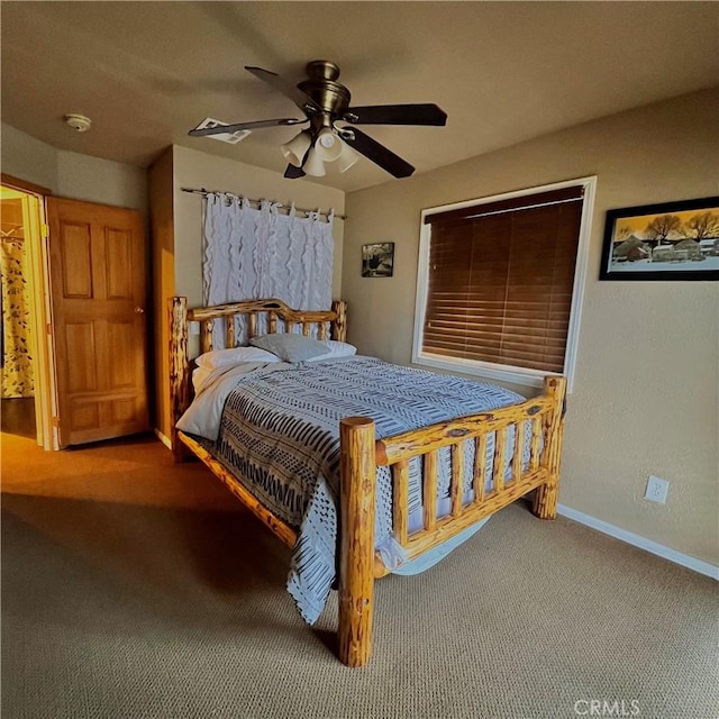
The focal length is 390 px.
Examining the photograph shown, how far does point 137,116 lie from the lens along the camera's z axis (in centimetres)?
242

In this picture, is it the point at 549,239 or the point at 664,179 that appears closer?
the point at 664,179

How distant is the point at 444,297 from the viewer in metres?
3.22

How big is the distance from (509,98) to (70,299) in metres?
3.43

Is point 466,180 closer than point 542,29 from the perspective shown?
No

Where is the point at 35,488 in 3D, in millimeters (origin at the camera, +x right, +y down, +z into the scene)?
(-2162, 858, 2604)

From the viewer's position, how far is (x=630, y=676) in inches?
55.2

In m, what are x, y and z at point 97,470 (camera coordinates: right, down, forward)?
(-1.96, 0.83, 2.92)

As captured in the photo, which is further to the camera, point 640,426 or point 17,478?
point 17,478

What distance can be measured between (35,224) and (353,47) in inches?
114

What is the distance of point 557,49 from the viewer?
168 centimetres

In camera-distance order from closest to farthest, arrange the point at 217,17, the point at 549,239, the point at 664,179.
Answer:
the point at 217,17
the point at 664,179
the point at 549,239

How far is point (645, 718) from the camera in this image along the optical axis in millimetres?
1272

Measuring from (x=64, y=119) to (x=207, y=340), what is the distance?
5.43 ft

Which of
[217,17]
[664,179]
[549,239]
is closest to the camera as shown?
[217,17]

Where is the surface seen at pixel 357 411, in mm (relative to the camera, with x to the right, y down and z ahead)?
(-8, 249, 1860)

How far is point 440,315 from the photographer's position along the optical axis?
3.25 meters

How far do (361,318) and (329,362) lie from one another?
92 centimetres

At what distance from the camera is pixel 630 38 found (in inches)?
62.7

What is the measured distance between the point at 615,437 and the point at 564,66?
1954 millimetres

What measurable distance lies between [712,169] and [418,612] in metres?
2.52

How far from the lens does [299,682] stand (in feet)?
4.45

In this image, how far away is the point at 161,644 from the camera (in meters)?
1.47
